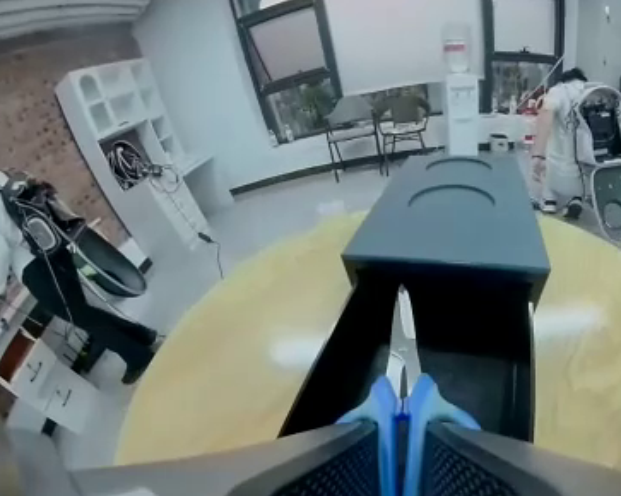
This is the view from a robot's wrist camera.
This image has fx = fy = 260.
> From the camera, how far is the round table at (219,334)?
0.28 meters
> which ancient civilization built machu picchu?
the inca
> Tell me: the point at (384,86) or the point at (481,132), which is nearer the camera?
the point at (481,132)
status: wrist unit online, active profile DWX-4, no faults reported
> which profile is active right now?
DWX-4
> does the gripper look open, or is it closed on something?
closed on something
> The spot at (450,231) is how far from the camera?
0.18 meters
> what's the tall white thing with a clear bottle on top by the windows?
it's a water dispenser.
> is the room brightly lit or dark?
brightly lit
